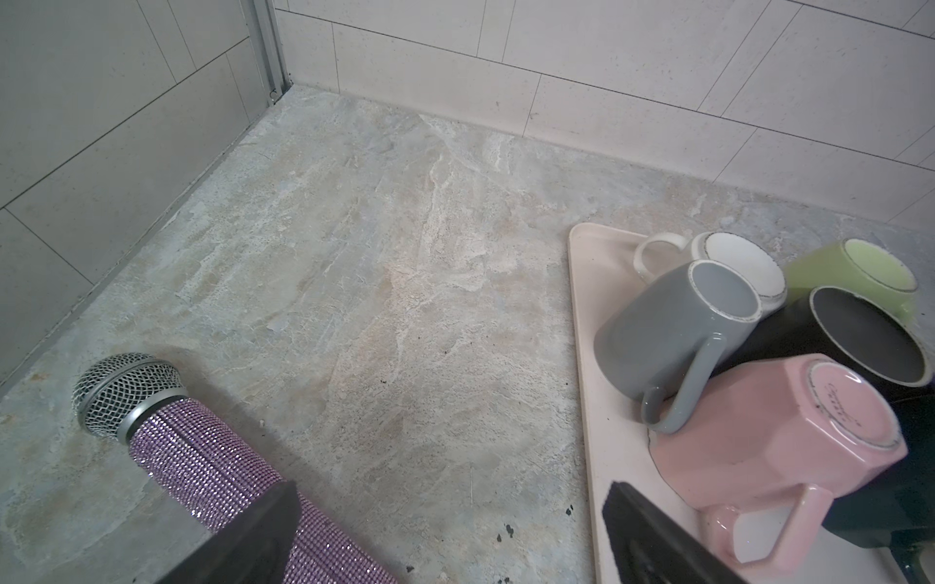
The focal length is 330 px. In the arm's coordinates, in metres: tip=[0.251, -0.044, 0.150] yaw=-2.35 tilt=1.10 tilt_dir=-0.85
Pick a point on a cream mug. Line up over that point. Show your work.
Cream mug: pixel (719, 246)
Spot straight below the gripper: (414, 538)
Offset right in the picture ≈ 0.250 m
Offset up in the picture ≈ 0.196 m
Picture right, in the arm's axes = (cos(yaw), sin(yaw)) = (cos(-2.35), sin(-2.35)) = (-0.703, -0.711)
Picture up, in the arm's axes = (-sin(yaw), cos(yaw)) = (0.711, -0.703)
Move = offset right × picture right + offset up × picture up = 0.250 × (-0.703, -0.711) + 0.196 × (0.711, -0.703) = (-0.036, -0.316) m
New position = tip + move = (0.251, -0.044) + (-0.036, -0.316) = (0.215, -0.360) m
Distance to move = √((-0.036)² + (-0.316)²) = 0.318 m
Lined up before the move (within 0.02 m)? 0.318 ≥ 0.02, so no
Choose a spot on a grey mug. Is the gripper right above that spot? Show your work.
Grey mug: pixel (680, 329)
Spot straight below the gripper: (414, 538)
Offset right in the picture ≈ 0.175 m
Offset up in the picture ≈ 0.111 m
Picture right, in the arm's axes = (cos(yaw), sin(yaw)) = (cos(-2.35), sin(-2.35)) = (-0.703, -0.711)
Picture up, in the arm's axes = (-sin(yaw), cos(yaw)) = (0.711, -0.703)
Move = offset right × picture right + offset up × picture up = 0.175 × (-0.703, -0.711) + 0.111 × (0.711, -0.703) = (-0.044, -0.202) m
New position = tip + move = (0.251, -0.044) + (-0.044, -0.202) = (0.207, -0.246) m
Distance to move = √((-0.044)² + (-0.202)²) = 0.207 m
Lined up (within 0.02 m)? 0.207 ≥ 0.02, so no
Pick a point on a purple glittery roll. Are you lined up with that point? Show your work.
Purple glittery roll: pixel (199, 461)
Spot straight below the gripper: (414, 538)
Offset right in the picture ≈ -0.124 m
Offset up in the picture ≈ 0.032 m
Picture right, in the arm's axes = (cos(yaw), sin(yaw)) = (cos(-2.35), sin(-2.35)) = (-0.703, -0.711)
Picture up, in the arm's axes = (-sin(yaw), cos(yaw)) = (0.711, -0.703)
Move = offset right × picture right + offset up × picture up = -0.124 × (-0.703, -0.711) + 0.032 × (0.711, -0.703) = (0.110, 0.066) m
New position = tip + move = (0.251, -0.044) + (0.110, 0.066) = (0.361, 0.022) m
Distance to move = √(0.110² + 0.066²) = 0.128 m
Lined up (within 0.02 m)? 0.128 ≥ 0.02, so no
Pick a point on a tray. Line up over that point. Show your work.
Tray: pixel (608, 284)
Spot straight below the gripper: (414, 538)
Offset right in the picture ≈ 0.199 m
Offset up in the picture ≈ 0.217 m
Picture right, in the arm's axes = (cos(yaw), sin(yaw)) = (cos(-2.35), sin(-2.35)) = (-0.703, -0.711)
Picture up, in the arm's axes = (-sin(yaw), cos(yaw)) = (0.711, -0.703)
Move = offset right × picture right + offset up × picture up = 0.199 × (-0.703, -0.711) + 0.217 × (0.711, -0.703) = (0.014, -0.294) m
New position = tip + move = (0.251, -0.044) + (0.014, -0.294) = (0.265, -0.338) m
Distance to move = √(0.014² + (-0.294)²) = 0.294 m
Lined up before the move (within 0.02 m)? 0.294 ≥ 0.02, so no
